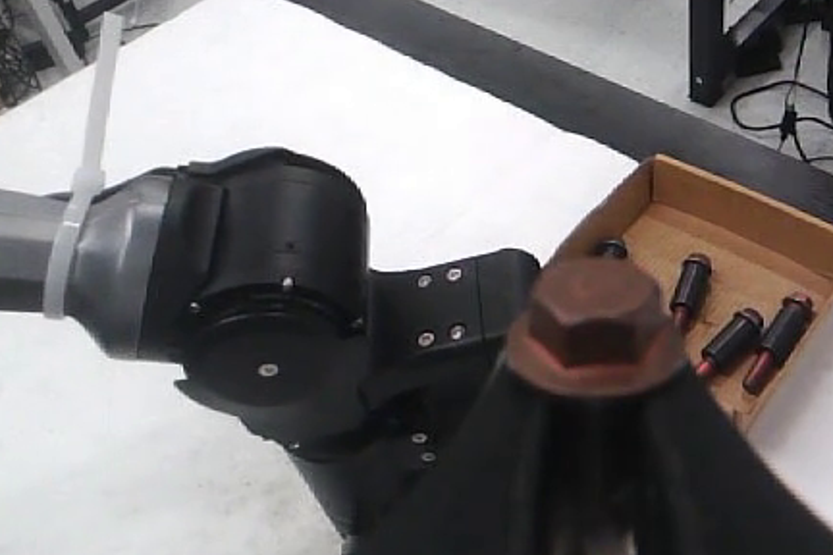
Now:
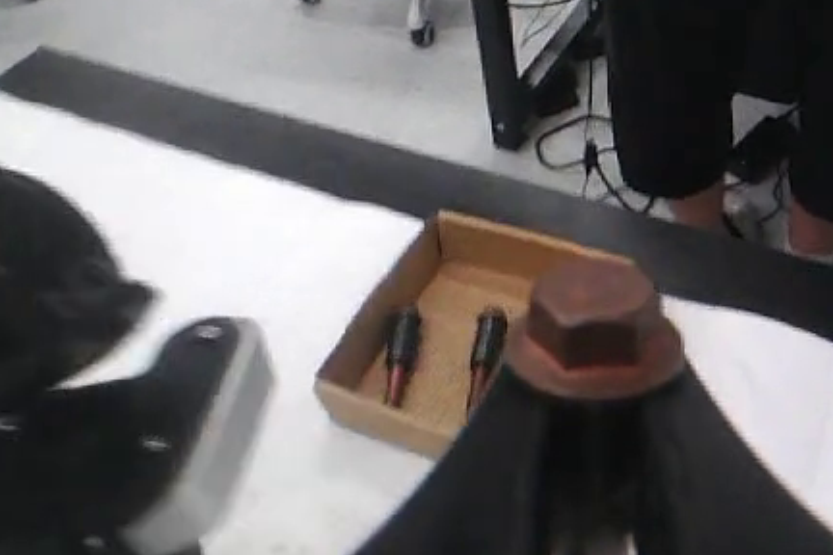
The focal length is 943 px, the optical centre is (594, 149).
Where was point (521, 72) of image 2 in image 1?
[727, 28]
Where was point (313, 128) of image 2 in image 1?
[538, 56]
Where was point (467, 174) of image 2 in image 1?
[683, 120]
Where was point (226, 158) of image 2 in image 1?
[457, 75]
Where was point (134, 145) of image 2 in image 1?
[376, 52]
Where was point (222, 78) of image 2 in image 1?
[440, 2]
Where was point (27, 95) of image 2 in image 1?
out of view
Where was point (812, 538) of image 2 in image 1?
on the gripper
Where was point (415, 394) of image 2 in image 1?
hidden
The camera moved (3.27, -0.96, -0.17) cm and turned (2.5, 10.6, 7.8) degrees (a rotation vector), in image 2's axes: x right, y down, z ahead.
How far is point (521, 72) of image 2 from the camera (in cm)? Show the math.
Same point in image 1: (727, 28)
Lens distortion: small
Corrected for the turn = (727, 28) rotated by (-2.5, -10.6, -7.8) degrees = (537, 65)
Disparity in x = 537 - 521 = 16 px
Pixels from centre = 537 - 594 = -57 px
Depth = (focal length * move right - pixels from centre * move ahead) / disparity = (943 * 3.27 - (-57) * (-0.17)) / 16 = (3083.61 - 9.69) / 16 = 3073.92 / 16 = 192.1 cm
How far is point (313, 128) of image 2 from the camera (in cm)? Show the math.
Same point in image 1: (538, 56)
Lens distortion: small
Corrected for the turn = (538, 56) rotated by (-2.5, -10.6, -7.8) degrees = (350, 116)
Disparity in x = 350 - 313 = 37 px
Pixels from centre = 350 - 594 = -244 px
Depth = (focal length * move right - pixels from centre * move ahead) / disparity = (943 * 3.27 - (-244) * (-0.17)) / 37 = (3083.61 - 41.48) / 37 = 3042.13 / 37 = 82.2 cm
